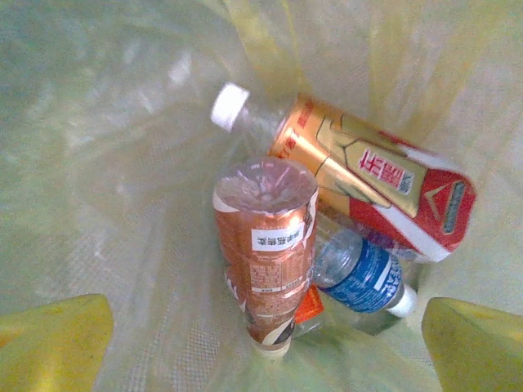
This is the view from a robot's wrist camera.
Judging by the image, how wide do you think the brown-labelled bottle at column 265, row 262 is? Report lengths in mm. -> Approx. 53 mm.
